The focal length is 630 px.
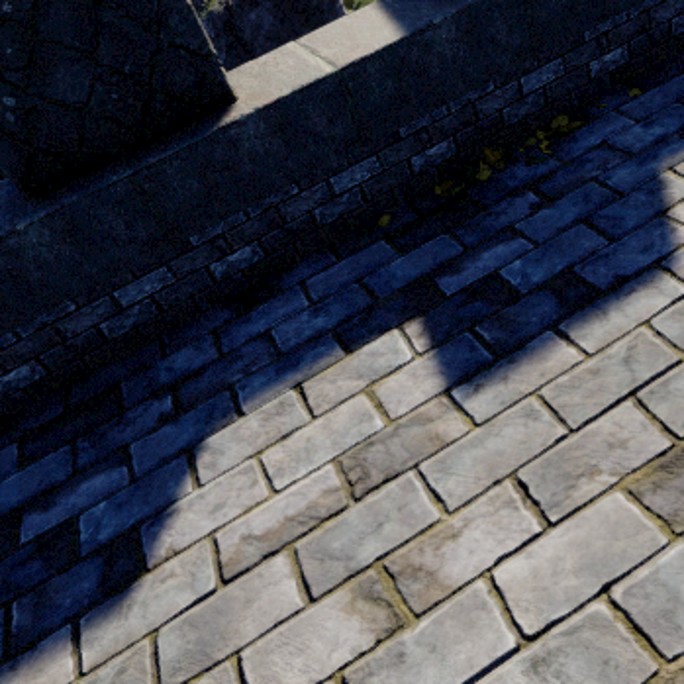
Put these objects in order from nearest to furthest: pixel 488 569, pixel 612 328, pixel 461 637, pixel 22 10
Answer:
pixel 461 637 → pixel 488 569 → pixel 612 328 → pixel 22 10

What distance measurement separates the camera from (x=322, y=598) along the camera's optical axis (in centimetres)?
260

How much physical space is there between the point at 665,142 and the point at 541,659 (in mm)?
3116

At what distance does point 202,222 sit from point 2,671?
2.37m

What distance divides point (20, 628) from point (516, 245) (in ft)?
10.1

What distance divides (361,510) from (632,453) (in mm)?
1137

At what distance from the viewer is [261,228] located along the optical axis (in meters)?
4.04

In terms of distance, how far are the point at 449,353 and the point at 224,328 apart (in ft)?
5.05

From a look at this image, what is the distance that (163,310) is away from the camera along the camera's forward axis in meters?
4.13

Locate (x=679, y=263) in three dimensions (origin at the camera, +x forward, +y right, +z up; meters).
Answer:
(3.04, 1.72, 0.41)

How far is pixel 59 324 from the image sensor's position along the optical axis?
3945mm

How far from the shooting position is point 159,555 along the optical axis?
3.03m

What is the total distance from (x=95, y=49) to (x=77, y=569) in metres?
2.64

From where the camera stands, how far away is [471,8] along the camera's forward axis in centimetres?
365

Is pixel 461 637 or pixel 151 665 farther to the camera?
pixel 151 665

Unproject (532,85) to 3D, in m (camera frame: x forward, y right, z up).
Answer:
(4.11, 1.33, 1.80)

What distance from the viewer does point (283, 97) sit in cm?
359

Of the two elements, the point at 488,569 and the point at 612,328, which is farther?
the point at 612,328

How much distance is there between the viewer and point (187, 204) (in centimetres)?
377

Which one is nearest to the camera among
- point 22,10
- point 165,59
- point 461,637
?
point 461,637

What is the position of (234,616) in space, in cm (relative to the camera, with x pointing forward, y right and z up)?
(268, -41, -107)

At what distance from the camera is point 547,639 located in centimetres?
217

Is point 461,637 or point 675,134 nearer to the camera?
point 461,637
